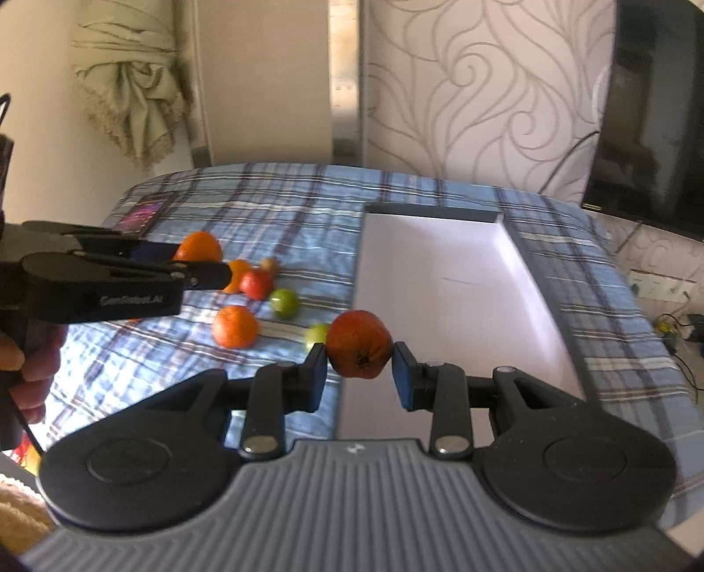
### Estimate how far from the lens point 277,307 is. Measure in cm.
Somewhere near 28.1 cm.

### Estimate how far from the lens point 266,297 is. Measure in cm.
Somewhere near 30.4 cm.

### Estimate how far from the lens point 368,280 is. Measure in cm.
Somewhere near 32.5 cm.

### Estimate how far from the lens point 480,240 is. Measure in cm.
Somewhere near 38.2 cm.

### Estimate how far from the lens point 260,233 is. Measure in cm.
Somewhere near 40.4 cm.

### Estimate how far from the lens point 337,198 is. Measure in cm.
Somewhere near 47.9 cm.

